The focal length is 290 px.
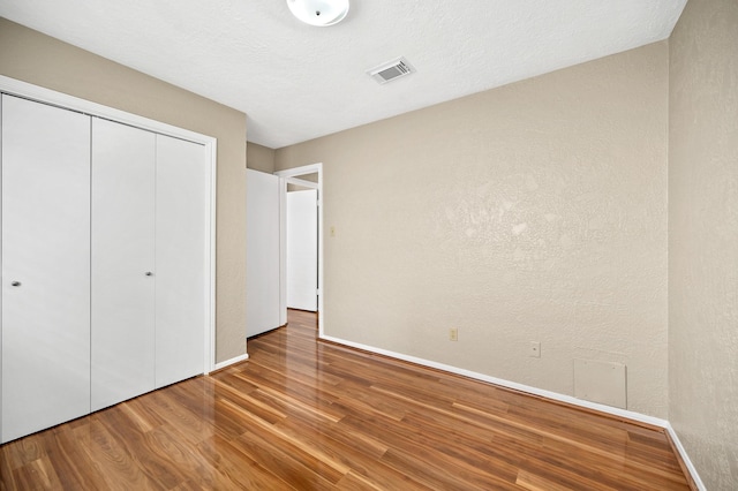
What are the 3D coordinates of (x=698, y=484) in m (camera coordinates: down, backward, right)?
(1.18, -1.44, 1.62)

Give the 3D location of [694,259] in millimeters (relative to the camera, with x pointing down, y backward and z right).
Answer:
(76, -1539, 1709)

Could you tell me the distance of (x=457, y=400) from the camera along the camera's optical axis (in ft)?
7.59

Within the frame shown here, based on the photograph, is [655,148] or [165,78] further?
[165,78]

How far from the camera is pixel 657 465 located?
162 cm

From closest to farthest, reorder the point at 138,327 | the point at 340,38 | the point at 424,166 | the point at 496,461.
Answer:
the point at 496,461
the point at 340,38
the point at 138,327
the point at 424,166

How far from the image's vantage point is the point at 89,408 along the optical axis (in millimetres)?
2102

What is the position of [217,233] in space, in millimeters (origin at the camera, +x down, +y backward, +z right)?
(-118, -2852, -1474)

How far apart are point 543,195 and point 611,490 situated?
6.10 ft

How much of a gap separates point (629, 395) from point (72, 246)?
158 inches

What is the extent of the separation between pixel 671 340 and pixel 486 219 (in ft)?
4.70

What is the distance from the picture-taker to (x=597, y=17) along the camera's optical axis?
176 cm

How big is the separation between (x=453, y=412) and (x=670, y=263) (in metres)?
1.75

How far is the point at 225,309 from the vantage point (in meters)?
2.92

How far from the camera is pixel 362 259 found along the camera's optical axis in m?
3.44

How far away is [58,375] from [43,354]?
0.57 ft

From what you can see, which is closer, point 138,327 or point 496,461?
point 496,461

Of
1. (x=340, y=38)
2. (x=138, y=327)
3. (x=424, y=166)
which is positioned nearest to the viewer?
(x=340, y=38)

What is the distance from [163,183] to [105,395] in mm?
1685

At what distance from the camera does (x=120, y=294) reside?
2.27 m

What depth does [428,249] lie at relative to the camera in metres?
2.96

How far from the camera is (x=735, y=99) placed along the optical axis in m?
1.19

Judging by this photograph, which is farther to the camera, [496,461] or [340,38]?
[340,38]
